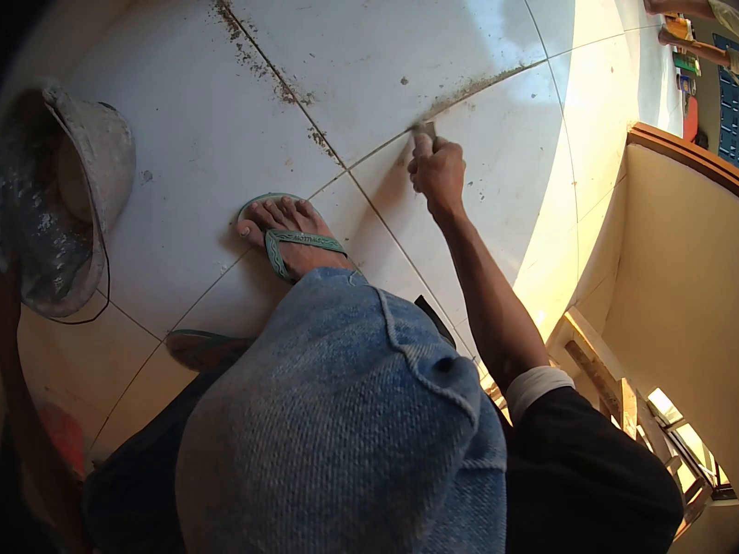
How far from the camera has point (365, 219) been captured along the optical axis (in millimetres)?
477

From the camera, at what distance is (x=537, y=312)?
34.26 inches

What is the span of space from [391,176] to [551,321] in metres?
0.911

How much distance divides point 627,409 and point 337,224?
1.109 metres

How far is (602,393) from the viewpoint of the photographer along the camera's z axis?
0.916 metres

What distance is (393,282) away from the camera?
56.6cm

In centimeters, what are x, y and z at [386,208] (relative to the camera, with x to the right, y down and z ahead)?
(2.8, -11.7, 47.9)

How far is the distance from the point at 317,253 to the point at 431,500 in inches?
15.31

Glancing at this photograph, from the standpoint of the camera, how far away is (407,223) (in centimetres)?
51.3

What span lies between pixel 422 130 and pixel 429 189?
121mm

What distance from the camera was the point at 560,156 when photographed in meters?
0.529

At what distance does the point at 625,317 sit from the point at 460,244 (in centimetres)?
187.6

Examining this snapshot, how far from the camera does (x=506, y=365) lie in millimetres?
321

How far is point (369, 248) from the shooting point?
1.683 feet

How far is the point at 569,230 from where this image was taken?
690 mm

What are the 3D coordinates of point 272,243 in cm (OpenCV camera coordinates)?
(-14.1, -4.7, 39.3)

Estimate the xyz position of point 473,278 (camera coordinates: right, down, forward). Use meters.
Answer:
(0.132, 0.002, 0.346)
